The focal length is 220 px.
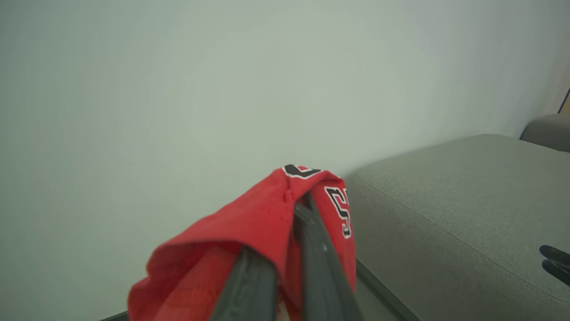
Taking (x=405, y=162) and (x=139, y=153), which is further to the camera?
(x=405, y=162)

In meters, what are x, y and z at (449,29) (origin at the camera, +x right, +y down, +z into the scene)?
(0.490, -0.431, 0.621)

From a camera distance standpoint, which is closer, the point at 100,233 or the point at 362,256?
the point at 100,233

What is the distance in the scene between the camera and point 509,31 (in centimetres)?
80.1

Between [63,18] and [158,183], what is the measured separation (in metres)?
0.286

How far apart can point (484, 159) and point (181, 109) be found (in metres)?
0.896

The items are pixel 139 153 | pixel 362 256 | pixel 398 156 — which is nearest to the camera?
pixel 139 153

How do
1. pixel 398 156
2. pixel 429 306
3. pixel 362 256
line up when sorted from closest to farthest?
pixel 429 306
pixel 362 256
pixel 398 156

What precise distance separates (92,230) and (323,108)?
22.35 inches

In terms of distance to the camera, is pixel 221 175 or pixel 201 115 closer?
pixel 201 115

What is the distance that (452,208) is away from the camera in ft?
1.500

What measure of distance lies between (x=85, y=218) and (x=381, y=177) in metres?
0.670

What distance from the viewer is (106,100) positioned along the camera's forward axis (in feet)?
1.067

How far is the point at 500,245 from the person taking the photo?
37.7cm

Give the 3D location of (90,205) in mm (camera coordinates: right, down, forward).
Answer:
(-368, 64, 377)

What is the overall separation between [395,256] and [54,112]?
0.698 metres

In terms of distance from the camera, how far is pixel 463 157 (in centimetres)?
69.3

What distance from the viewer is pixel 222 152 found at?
46.4 centimetres

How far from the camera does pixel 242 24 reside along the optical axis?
372mm

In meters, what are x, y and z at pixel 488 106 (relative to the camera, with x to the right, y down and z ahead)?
(0.979, -0.314, 1.004)

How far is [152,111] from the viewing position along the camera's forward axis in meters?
0.365

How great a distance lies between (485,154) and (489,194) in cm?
34.5

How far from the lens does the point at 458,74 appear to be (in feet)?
2.449
